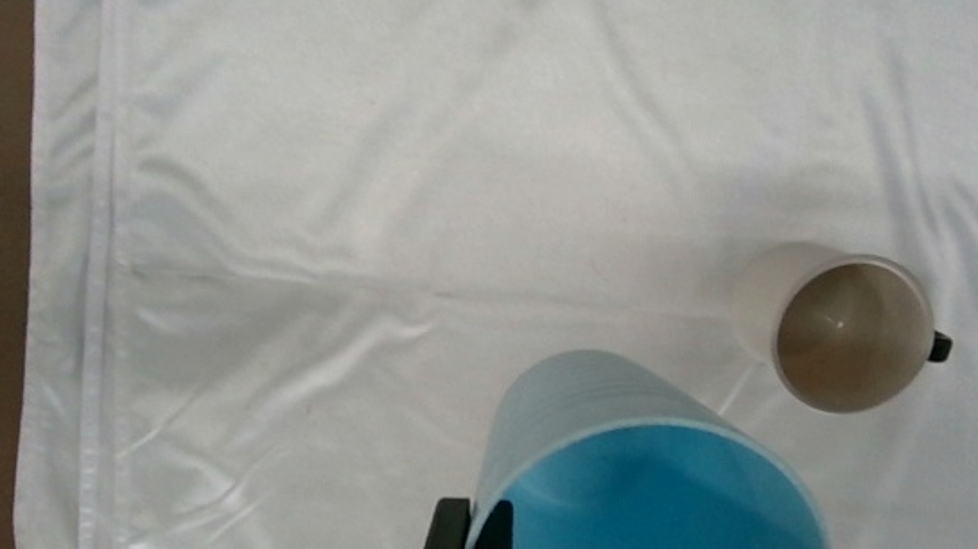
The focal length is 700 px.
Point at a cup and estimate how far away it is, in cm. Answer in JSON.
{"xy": [840, 323], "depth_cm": 46.4}
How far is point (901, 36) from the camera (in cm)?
43.8
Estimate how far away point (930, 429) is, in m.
0.49
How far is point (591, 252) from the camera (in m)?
0.46
